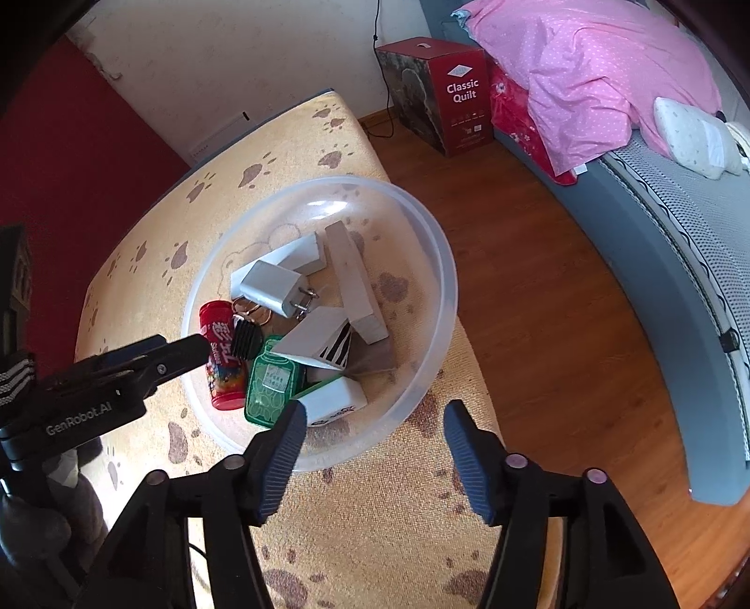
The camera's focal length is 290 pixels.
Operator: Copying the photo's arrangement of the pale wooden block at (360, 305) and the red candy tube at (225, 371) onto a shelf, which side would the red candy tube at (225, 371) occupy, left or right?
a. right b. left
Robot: b.
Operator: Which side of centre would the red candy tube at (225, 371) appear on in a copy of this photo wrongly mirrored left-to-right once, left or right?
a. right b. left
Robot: a.
